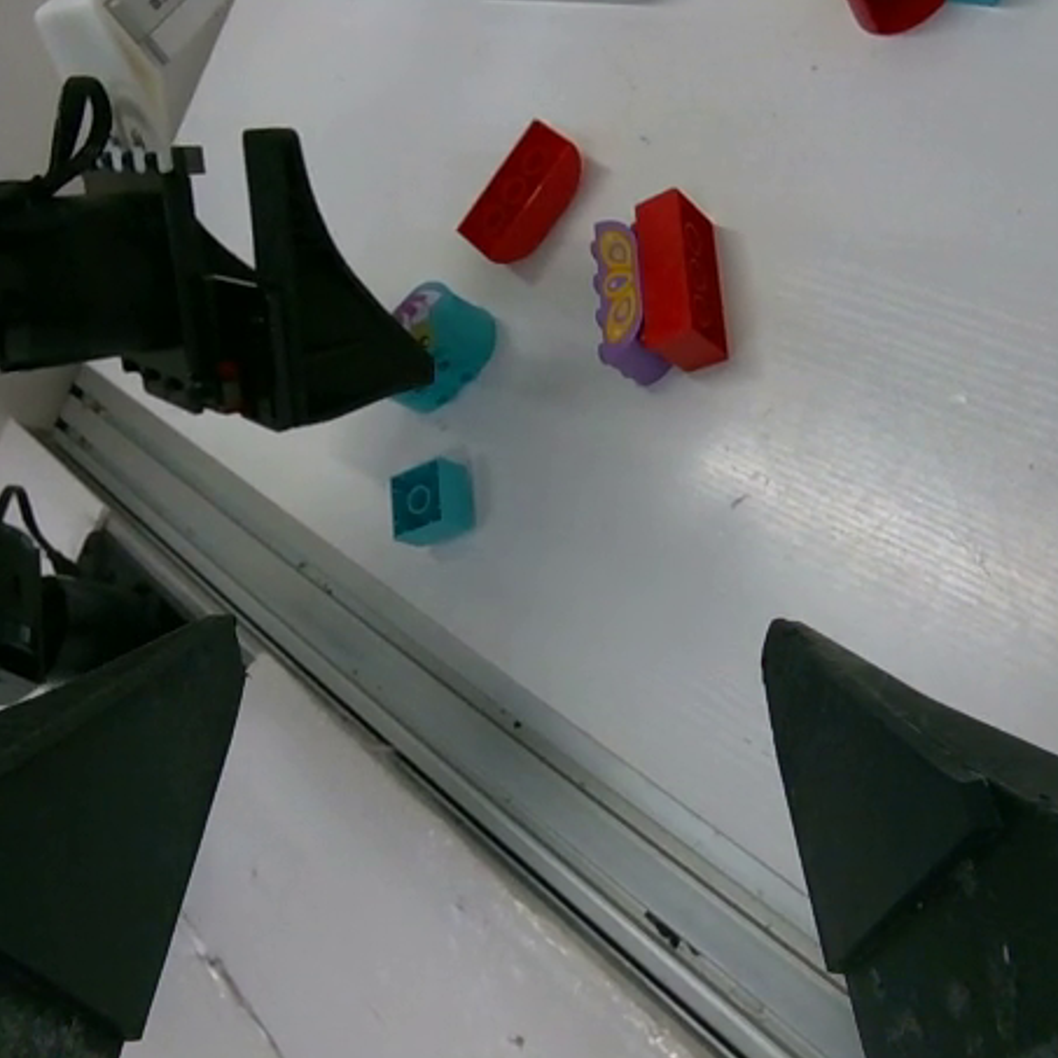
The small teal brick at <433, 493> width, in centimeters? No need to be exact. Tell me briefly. Close to 4 centimetres.
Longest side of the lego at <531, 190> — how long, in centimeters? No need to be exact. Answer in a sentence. It comes to about 6 centimetres.
